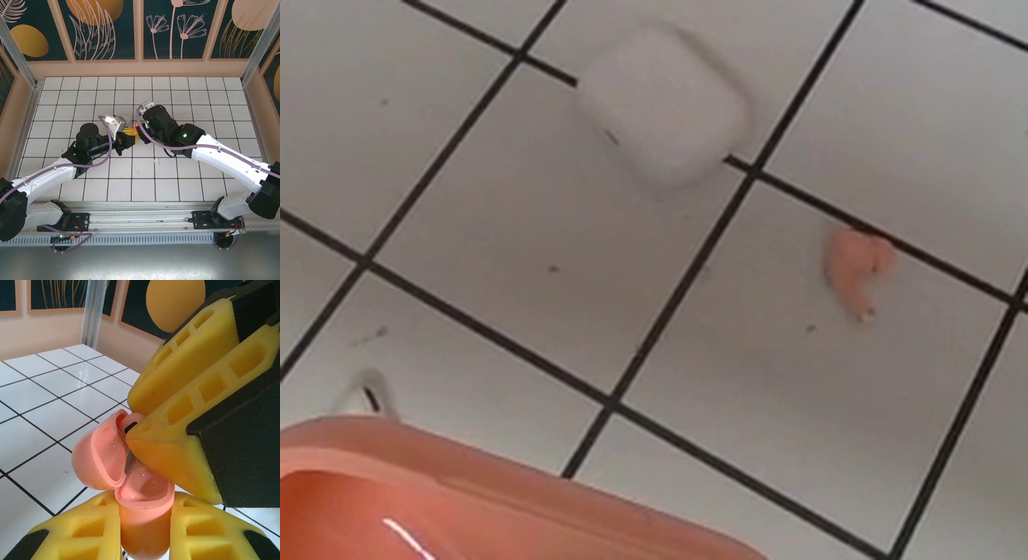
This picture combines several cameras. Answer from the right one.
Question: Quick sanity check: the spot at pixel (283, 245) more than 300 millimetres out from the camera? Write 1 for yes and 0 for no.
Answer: 1

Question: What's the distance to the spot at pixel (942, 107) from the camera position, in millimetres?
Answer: Maybe 402 millimetres.

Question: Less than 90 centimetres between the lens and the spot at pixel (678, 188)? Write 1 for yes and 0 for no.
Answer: 1

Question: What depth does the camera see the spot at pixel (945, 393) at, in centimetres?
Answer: Around 35.7 centimetres.

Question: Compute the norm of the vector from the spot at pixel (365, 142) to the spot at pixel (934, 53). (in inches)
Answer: I'd say 8.5 inches.

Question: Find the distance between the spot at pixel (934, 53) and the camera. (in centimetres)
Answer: The camera is 41.2 centimetres from the spot at pixel (934, 53).

